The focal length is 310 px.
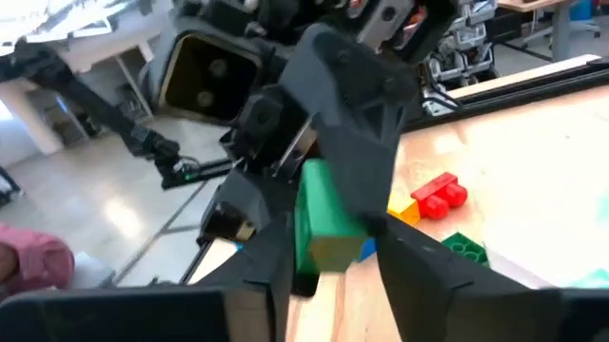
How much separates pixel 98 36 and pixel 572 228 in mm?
5234

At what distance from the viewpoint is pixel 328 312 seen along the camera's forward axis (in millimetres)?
318

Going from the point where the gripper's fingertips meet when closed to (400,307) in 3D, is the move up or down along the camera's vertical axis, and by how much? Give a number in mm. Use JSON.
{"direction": "down", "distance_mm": 18}

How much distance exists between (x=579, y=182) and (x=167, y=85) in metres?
0.435

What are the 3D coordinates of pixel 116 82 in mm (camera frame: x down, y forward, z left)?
(-1289, 4342, 2703)

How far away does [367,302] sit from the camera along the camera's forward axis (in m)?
0.313

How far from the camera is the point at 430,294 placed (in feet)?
0.222

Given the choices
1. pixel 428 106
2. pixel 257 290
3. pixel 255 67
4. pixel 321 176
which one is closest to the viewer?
pixel 257 290

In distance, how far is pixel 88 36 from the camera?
13.308ft

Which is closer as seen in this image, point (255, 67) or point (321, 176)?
point (321, 176)

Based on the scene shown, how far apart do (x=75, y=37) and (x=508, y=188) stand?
5.192m

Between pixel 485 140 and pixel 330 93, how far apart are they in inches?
19.02

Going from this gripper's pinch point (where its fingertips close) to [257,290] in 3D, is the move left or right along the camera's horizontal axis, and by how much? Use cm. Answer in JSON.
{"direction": "left", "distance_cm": 2.0}

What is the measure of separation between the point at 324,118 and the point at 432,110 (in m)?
0.575

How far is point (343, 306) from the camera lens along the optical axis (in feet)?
1.044

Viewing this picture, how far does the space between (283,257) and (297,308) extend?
0.291 metres

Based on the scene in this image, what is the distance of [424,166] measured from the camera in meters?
0.499

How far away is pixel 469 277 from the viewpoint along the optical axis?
0.203 ft

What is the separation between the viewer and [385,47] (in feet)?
0.491

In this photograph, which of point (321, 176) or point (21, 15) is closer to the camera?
point (321, 176)

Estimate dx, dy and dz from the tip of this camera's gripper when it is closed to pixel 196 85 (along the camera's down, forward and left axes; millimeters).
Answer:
(-60, 37, 63)

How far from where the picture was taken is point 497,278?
6.2 centimetres

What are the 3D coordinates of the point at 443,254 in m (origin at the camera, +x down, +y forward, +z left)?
(0.019, 0.073, -0.033)

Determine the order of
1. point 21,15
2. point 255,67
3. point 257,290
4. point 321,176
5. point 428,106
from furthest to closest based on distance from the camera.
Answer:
point 21,15 → point 428,106 → point 255,67 → point 321,176 → point 257,290

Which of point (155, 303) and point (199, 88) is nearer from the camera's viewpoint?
point (155, 303)

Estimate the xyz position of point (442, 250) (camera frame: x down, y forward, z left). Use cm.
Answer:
(1.9, 7.5, -3.3)

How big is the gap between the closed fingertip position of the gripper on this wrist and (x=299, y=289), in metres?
0.027
